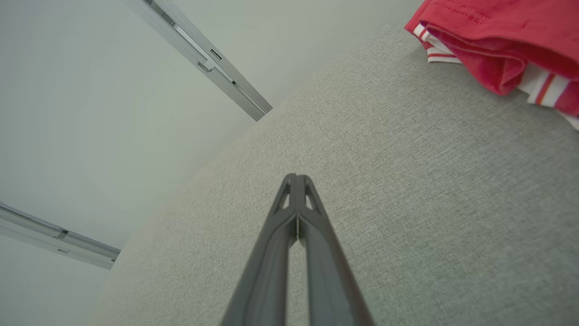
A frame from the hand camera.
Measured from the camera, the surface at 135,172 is 68.7 cm away.
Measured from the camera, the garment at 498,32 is 12.5 cm away.
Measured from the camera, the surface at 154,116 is 59.1 cm away.
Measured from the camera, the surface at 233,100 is 61.4 cm away.
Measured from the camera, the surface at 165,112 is 59.2 cm away.
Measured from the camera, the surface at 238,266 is 22.8 cm away.
